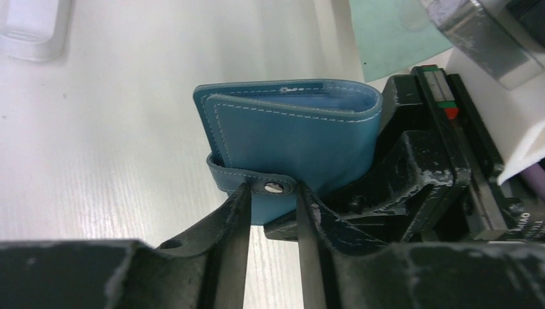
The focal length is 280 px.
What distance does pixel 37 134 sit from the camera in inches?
8.61

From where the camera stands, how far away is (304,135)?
112 mm

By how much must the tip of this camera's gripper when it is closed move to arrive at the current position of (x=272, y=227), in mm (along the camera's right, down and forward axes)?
(-1, 27, 25)

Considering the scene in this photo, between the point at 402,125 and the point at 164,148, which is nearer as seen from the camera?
the point at 402,125

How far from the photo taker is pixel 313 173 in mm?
130

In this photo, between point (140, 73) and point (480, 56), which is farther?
point (140, 73)

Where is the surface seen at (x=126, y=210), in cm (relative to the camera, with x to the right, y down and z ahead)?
(-12.8, 4.7, 23.5)

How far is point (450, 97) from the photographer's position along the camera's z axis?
0.11 meters

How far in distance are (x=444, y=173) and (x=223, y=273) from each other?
0.08m

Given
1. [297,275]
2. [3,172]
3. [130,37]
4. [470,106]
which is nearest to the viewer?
[470,106]

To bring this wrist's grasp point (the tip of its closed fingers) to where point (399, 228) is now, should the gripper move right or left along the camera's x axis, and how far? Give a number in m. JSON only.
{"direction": "right", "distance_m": 0.059}

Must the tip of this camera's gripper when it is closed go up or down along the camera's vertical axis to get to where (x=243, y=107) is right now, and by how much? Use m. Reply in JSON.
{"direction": "up", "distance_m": 0.037}

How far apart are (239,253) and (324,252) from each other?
40mm

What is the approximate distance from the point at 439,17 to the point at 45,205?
10.96 inches

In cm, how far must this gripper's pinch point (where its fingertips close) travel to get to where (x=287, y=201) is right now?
1.0

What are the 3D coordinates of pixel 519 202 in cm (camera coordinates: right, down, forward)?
(7.8, 1.5, 8.9)

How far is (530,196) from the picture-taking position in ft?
0.35

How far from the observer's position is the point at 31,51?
0.659ft

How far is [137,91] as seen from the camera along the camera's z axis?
0.24 meters

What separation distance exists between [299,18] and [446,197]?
263mm

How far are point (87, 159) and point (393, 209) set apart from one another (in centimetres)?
23.5

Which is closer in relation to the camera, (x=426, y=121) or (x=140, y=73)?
(x=426, y=121)

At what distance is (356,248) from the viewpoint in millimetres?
68

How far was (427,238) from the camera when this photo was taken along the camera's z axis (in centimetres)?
12.4

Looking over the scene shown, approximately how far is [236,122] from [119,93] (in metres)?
0.18

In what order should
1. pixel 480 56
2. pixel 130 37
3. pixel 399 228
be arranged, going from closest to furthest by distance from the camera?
pixel 480 56
pixel 399 228
pixel 130 37

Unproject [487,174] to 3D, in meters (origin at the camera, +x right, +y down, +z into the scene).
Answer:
(0.070, 0.006, 0.092)
